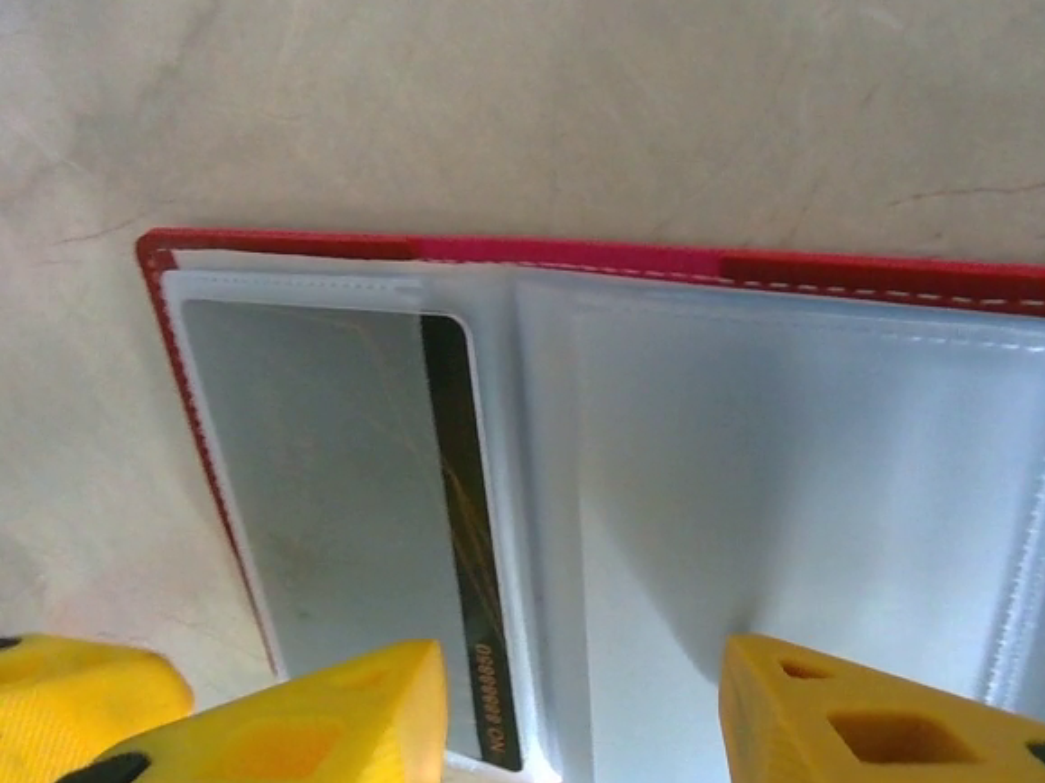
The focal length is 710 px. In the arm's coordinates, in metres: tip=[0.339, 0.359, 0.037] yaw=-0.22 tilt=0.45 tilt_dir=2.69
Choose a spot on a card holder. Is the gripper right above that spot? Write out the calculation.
Card holder: pixel (813, 266)
Spot straight below the gripper: (607, 637)
Offset right in the picture ≈ 0.021 m
Offset up in the picture ≈ 0.053 m
Picture right, in the arm's axes = (cos(yaw), sin(yaw)) = (cos(-0.22), sin(-0.22)) = (0.976, -0.218)
Picture up, in the arm's axes = (-sin(yaw), cos(yaw)) = (0.218, 0.976)
Move = offset right · picture right + offset up · picture up = 0.021 · (0.976, -0.218) + 0.053 · (0.218, 0.976) = (0.032, 0.047) m
Goal = tip + move = (0.339, 0.359) + (0.032, 0.047) = (0.371, 0.406) m
Length of the move = √(0.032² + 0.047²) = 0.057 m
Lined up (within 0.02 m)? 0.057 ≥ 0.02, so no
